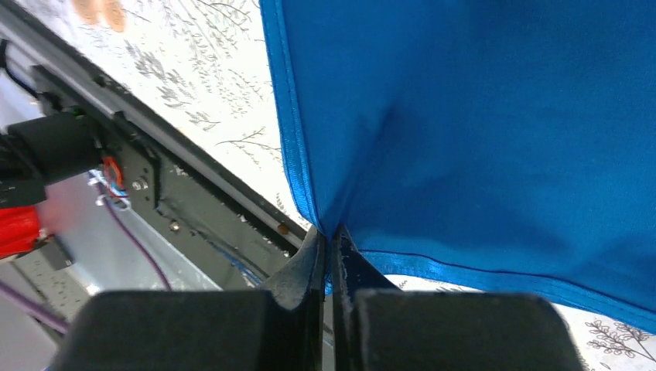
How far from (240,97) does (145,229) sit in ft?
0.87

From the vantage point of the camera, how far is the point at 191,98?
0.26 metres

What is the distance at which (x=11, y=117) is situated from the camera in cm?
48.9

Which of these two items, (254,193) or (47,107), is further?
(47,107)

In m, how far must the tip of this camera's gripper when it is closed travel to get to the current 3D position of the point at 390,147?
0.06

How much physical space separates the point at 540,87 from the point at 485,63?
24 mm

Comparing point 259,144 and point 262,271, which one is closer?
point 259,144

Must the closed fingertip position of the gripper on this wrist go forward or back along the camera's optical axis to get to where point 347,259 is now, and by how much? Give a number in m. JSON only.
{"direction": "back", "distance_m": 0.051}

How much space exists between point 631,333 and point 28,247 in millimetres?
973

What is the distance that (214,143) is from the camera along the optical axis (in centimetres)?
26.4

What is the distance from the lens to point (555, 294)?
167 mm

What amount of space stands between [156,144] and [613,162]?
1.085 ft

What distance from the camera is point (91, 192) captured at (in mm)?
454

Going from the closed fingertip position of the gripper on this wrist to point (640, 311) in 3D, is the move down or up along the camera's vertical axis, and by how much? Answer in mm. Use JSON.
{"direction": "down", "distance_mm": 37}

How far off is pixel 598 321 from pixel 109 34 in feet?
1.28

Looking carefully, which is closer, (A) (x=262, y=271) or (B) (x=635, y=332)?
(B) (x=635, y=332)

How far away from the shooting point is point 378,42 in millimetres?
153

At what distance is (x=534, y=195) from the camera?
155 mm

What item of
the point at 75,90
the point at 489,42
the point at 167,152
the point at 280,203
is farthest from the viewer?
the point at 75,90

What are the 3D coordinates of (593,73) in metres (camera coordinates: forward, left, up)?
(0.123, -0.098, 0.043)

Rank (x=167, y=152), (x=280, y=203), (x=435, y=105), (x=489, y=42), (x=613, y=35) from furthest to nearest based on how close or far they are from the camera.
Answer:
(x=167, y=152) → (x=280, y=203) → (x=435, y=105) → (x=489, y=42) → (x=613, y=35)

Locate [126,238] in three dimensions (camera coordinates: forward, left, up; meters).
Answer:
(0.459, 0.283, -0.068)

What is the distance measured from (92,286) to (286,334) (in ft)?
2.76

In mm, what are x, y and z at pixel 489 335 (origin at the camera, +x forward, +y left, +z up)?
(30, -14, -13)

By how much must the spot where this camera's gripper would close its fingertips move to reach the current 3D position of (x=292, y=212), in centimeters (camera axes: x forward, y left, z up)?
(10.2, 2.9, 0.1)

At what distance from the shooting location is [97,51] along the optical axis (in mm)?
293

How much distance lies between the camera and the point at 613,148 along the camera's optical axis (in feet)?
0.43
